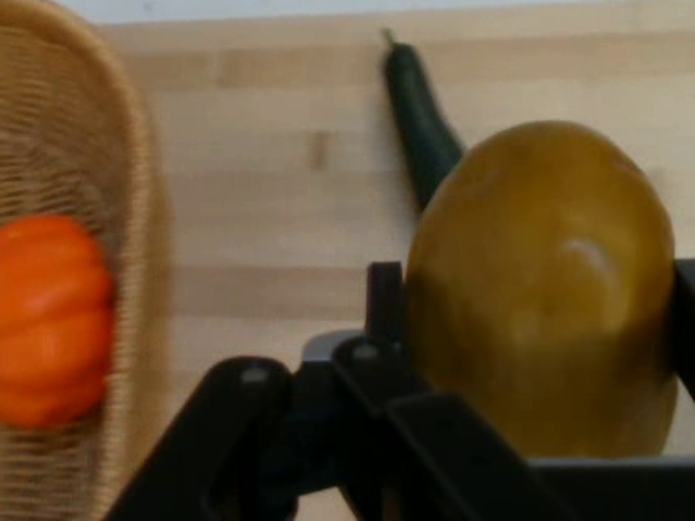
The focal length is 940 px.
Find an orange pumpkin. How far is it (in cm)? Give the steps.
Location: (35, 282)
Edge pixels: (36, 216), (36, 427)
Span in the image = 427 - 216 = 211 px
Actual span: about 8.0 cm
Distance = focal length * actual span / span in the image = 940 * 8.0 / 211 = 35.6 cm
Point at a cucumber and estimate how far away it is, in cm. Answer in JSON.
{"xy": [431, 149], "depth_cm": 40.6}
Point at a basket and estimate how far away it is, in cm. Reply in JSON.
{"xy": [3, 114], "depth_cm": 47.9}
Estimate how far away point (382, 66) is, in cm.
43.5
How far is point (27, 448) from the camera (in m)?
0.40
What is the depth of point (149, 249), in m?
0.37
